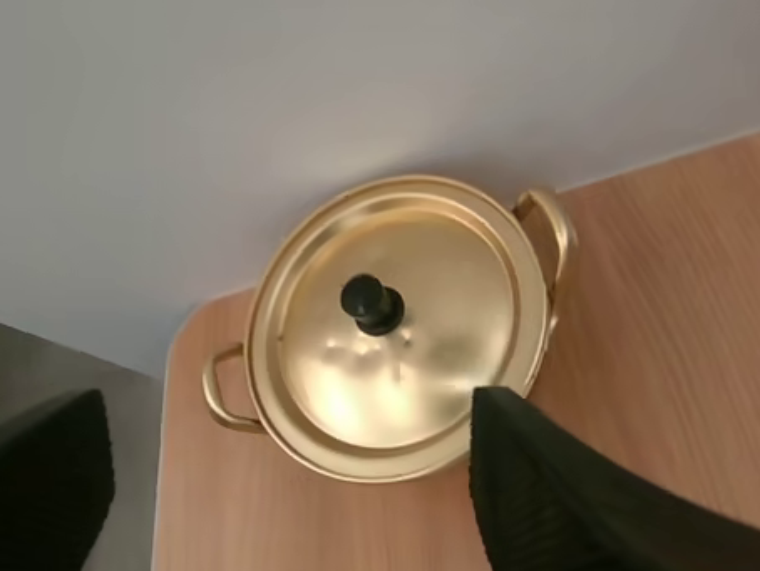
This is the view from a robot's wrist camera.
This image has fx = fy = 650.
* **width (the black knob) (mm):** 24
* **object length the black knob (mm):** 34
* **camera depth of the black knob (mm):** 321
